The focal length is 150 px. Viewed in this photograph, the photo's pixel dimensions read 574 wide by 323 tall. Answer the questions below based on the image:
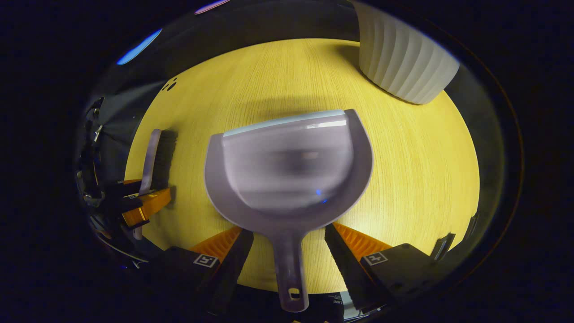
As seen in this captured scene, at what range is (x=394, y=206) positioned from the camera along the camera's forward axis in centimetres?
14.2

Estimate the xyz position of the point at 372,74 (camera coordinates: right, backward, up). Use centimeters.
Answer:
(15.3, -17.4, 18.5)

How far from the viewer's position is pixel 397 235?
13.0 cm

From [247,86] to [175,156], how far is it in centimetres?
19.3

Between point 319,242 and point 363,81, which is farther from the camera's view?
point 363,81

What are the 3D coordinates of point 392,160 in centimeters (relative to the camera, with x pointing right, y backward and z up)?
(14.2, -15.8, 0.7)

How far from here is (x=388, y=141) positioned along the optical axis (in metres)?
0.166

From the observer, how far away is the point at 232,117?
0.201 meters

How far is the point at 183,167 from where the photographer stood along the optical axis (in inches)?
7.47

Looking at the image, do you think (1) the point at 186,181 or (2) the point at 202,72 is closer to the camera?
(1) the point at 186,181

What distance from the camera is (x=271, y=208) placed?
0.495 feet

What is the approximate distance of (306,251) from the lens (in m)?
0.141

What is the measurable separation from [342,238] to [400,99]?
285 mm

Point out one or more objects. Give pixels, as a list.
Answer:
- white ribbed garbage bin (403, 63)
- broom (157, 157)
- matching dustpan (289, 166)

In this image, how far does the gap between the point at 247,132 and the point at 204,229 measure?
0.544 feet

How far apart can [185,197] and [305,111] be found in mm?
234

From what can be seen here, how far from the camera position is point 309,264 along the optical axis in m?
0.136
